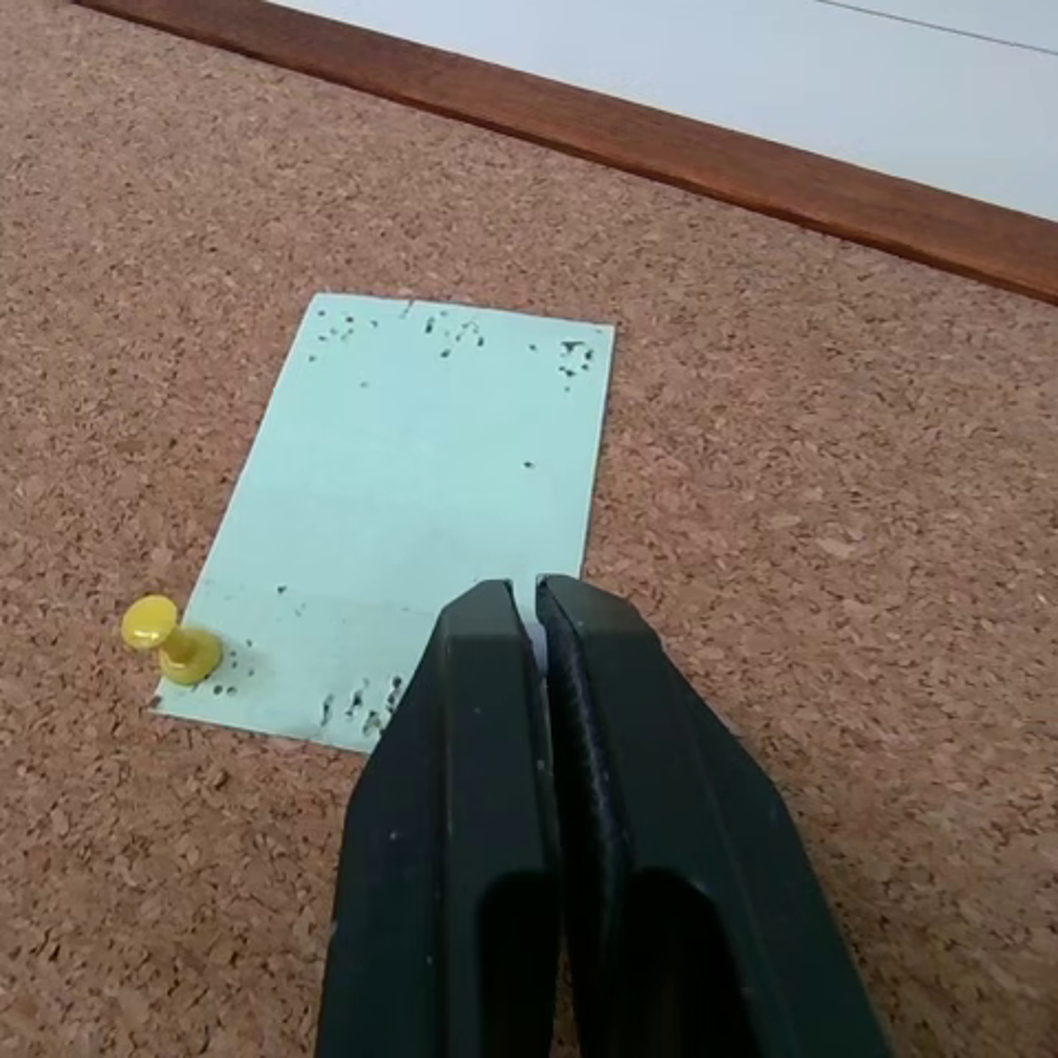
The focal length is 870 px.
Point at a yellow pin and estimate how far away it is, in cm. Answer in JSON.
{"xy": [170, 640], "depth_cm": 10.3}
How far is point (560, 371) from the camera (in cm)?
13.8
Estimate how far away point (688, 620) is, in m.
0.114
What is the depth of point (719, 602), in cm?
11.5
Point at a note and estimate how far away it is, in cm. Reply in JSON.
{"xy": [406, 510], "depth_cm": 12.5}
